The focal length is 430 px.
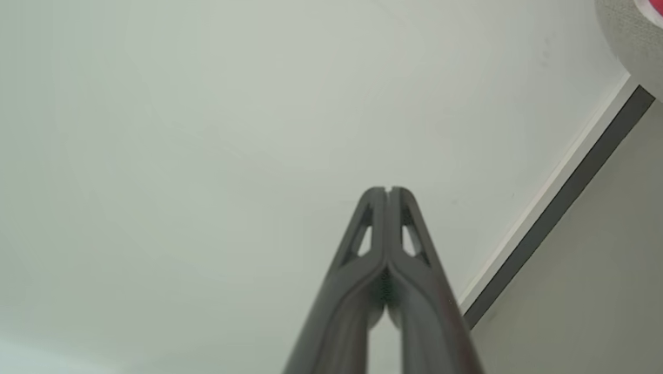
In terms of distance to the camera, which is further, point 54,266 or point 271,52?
point 54,266

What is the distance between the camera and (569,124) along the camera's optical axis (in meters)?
0.629

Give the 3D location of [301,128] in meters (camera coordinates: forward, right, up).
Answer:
(0.669, -0.045, 0.091)

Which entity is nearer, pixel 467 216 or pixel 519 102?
pixel 519 102

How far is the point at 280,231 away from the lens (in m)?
0.778

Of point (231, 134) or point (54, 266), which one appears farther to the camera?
point (54, 266)

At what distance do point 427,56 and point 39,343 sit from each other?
38.80 inches

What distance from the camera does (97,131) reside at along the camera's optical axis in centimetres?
69.8

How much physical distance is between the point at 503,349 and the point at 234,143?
2.013ft

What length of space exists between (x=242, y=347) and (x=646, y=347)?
760 millimetres

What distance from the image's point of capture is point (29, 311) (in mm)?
924

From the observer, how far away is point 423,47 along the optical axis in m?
0.587

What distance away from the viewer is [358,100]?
63.8cm

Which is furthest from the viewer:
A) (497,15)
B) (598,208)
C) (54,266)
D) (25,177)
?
(54,266)

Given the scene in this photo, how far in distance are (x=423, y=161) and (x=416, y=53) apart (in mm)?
178

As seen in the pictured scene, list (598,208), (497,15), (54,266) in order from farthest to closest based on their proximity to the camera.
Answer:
1. (54,266)
2. (598,208)
3. (497,15)

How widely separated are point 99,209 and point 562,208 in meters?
0.803

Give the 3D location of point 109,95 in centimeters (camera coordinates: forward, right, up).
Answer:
(66.5, -32.3, 13.5)

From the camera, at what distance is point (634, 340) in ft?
1.700

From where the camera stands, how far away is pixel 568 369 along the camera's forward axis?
0.611 metres

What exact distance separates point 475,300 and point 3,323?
0.961m

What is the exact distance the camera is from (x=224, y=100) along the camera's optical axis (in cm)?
65.5

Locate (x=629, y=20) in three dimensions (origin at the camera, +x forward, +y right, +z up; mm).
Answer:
(280, 219, 123)
